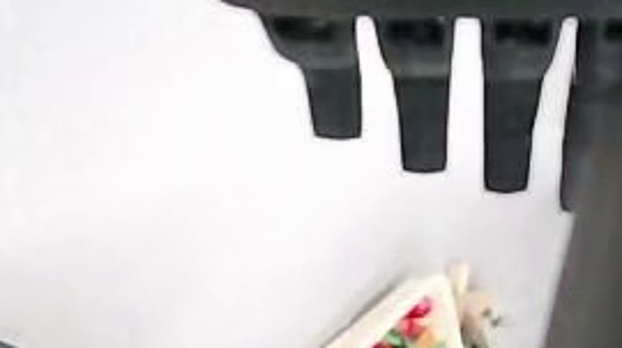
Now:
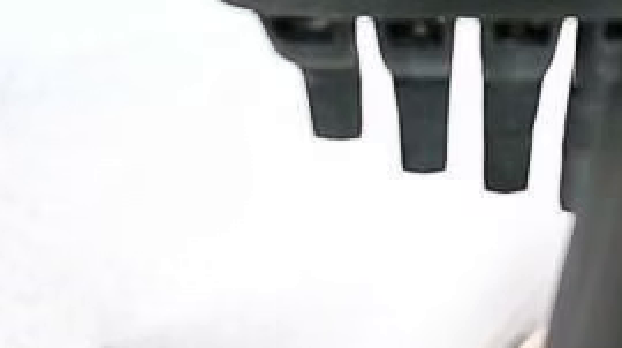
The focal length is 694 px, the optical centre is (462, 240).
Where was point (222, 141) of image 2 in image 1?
[36, 57]
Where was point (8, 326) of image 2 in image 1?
out of view
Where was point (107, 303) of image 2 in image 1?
out of view
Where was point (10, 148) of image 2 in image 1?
out of view
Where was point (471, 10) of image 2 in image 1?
on the gripper
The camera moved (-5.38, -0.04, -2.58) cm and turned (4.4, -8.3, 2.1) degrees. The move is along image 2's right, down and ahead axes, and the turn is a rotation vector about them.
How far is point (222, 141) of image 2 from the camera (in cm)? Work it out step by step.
In image 1: (36, 57)
Lens distortion: small
With the camera's turn undone = (36, 57) rotated by (-4.4, 8.3, -2.1) degrees = (164, 137)
Disparity in x = 164 - 222 = -58 px
Pixels from centre = 164 - 462 = -298 px
Depth = (focal length * move right - pixels from centre * move ahead) / disparity = (694 * (-5.38) - (-298) * (-2.58)) / (-58) = (-3733.72 - 768.84) / (-58) = -4502.56 / (-58) = 77.6 cm
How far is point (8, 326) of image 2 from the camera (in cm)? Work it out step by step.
In image 1: out of view, so can't triangulate
Estimated depth ≈ 62.1 cm
